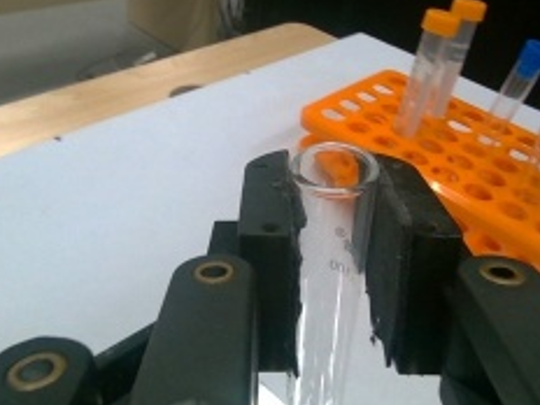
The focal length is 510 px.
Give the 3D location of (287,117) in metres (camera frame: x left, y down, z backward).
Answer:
(-0.015, -0.075, -0.445)

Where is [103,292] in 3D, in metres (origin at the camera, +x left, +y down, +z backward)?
(0.091, 0.049, -0.278)

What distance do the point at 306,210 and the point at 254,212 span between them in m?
0.011

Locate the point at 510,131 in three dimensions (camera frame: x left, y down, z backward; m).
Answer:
(-0.178, -0.053, -0.370)

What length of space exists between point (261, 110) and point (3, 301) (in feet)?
0.861

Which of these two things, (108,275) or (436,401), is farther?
(108,275)

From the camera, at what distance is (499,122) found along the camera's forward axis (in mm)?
370

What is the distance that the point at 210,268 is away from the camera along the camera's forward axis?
3.03 inches

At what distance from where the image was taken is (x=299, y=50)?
0.605 meters

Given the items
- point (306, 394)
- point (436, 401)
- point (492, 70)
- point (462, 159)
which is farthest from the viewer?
point (492, 70)

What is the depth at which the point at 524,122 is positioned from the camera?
469 mm

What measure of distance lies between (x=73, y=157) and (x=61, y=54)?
1.713 meters

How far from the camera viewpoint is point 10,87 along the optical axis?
165.1cm

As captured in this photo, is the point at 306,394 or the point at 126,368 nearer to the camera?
the point at 126,368

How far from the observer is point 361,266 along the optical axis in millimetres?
100

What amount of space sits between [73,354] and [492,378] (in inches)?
2.07

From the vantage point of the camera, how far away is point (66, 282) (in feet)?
0.919

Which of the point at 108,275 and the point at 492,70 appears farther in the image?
the point at 492,70

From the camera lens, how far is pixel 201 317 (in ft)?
0.215

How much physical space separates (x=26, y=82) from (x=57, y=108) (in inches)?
56.08

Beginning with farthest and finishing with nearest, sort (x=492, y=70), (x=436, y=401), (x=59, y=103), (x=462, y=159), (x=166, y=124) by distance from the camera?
(x=492, y=70) → (x=59, y=103) → (x=166, y=124) → (x=462, y=159) → (x=436, y=401)

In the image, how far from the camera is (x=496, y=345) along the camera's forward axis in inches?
2.44

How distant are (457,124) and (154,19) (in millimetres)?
1851
